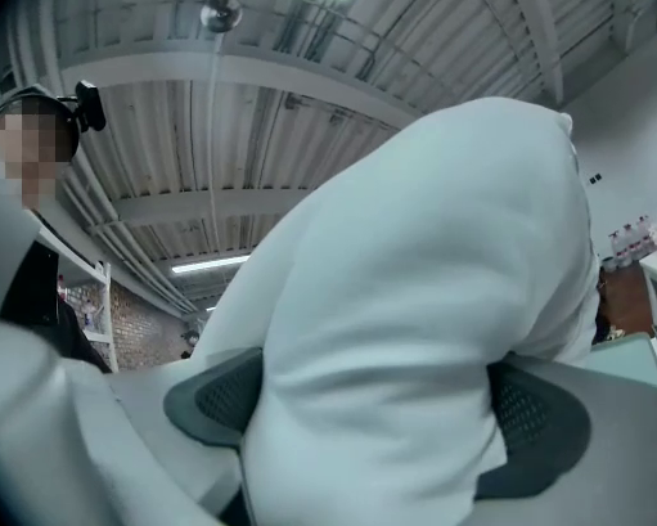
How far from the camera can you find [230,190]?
7.633 feet

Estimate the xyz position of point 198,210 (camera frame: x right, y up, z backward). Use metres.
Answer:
(-1.603, 0.623, -2.154)

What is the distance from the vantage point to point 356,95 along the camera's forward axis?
4.115 feet

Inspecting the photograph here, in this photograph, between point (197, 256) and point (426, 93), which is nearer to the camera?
point (426, 93)

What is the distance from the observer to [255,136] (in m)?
1.744

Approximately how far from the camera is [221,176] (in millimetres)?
2080

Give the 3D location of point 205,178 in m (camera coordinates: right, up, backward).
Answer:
(-1.466, 0.964, -2.007)

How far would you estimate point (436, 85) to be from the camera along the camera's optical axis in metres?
1.479

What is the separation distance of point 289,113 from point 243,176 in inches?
38.22

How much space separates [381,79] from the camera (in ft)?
4.585

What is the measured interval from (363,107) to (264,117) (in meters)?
0.931

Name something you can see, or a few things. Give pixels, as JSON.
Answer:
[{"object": "cushion", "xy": [397, 369]}]

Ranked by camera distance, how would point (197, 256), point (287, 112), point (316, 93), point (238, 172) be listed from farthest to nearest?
1. point (197, 256)
2. point (238, 172)
3. point (287, 112)
4. point (316, 93)

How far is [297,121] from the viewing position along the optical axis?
1715mm

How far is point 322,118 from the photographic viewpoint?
1.755m

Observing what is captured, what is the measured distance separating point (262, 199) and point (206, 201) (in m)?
0.716

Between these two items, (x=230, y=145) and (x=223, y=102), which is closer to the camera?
(x=223, y=102)

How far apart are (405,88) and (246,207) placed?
234.1 cm
